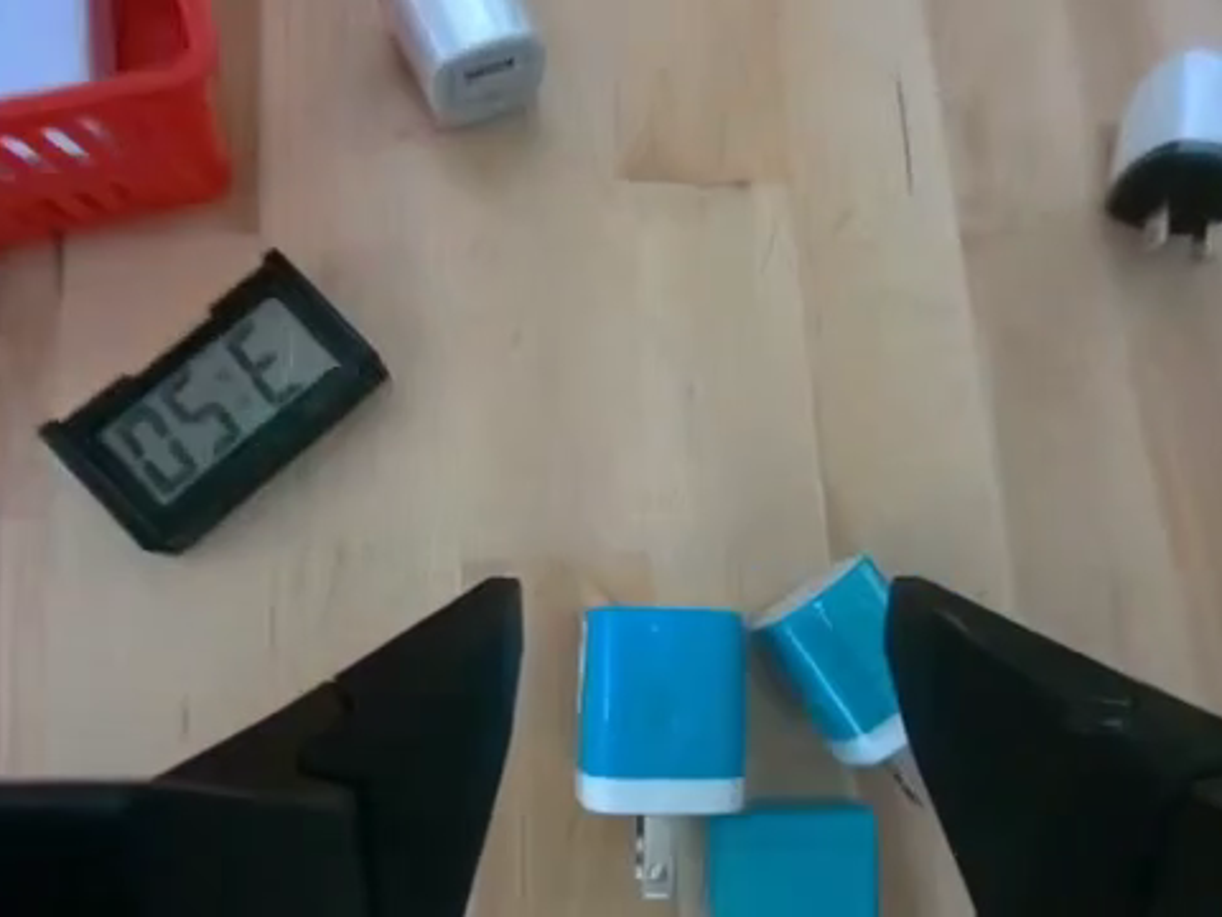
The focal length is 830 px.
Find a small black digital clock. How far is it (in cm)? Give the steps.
Position in the image: (217, 434)
Opposite edges: (100, 500), (329, 305)
Size in pixels = sqrt((329 - 100)^2 + (500 - 305)^2) = 301 px
Real size: about 6.2 cm
Depth = focal length * real size / size in pixels = 830 * 6.2 / 301 = 17.1 cm
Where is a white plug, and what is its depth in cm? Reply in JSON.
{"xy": [1190, 138], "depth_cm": 20.3}
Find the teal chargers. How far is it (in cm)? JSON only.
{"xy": [660, 706], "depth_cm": 15.6}
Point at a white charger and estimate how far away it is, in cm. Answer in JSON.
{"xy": [464, 54], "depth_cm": 18.2}
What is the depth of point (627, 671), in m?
0.158
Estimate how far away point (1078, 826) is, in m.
0.069
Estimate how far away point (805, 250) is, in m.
0.214
